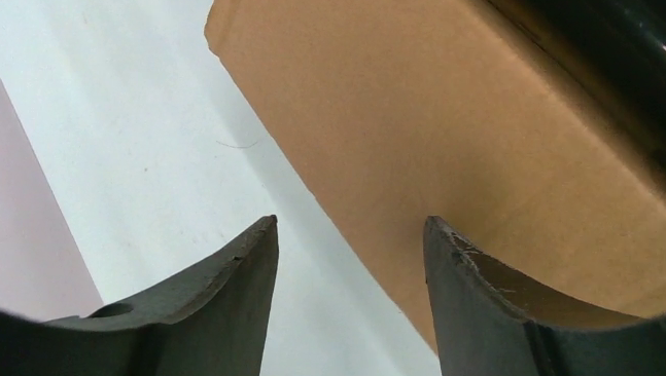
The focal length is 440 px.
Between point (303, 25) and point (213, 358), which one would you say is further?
point (303, 25)

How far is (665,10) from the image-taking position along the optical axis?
0.169m

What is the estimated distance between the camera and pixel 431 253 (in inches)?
5.12

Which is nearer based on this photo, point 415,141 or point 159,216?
point 415,141

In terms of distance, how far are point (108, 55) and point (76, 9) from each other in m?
0.070

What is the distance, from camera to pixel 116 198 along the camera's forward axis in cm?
43.3

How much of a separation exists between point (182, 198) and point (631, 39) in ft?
1.100

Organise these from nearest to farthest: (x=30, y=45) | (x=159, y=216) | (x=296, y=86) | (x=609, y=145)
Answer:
(x=609, y=145) → (x=296, y=86) → (x=159, y=216) → (x=30, y=45)

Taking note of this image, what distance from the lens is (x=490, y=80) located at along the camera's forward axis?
14.5cm

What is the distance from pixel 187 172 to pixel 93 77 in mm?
158

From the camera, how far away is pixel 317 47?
0.189 meters

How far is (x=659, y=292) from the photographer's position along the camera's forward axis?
0.419 feet

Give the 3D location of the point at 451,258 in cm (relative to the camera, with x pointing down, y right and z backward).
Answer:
(1.7, 2.9, -10.6)

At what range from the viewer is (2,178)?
0.528 m

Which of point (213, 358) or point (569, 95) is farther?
point (569, 95)

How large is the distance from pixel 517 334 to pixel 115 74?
442mm

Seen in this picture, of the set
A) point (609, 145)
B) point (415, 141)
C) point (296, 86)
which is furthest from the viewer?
point (296, 86)

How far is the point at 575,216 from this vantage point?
0.139m

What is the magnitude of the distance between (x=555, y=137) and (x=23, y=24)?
57.3 centimetres

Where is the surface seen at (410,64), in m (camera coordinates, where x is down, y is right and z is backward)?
(-0.046, 0.029, -0.163)

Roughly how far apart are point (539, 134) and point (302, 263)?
0.216 meters

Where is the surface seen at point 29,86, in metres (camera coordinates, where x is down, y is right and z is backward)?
(-0.113, -0.337, -0.501)

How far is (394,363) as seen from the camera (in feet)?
0.956
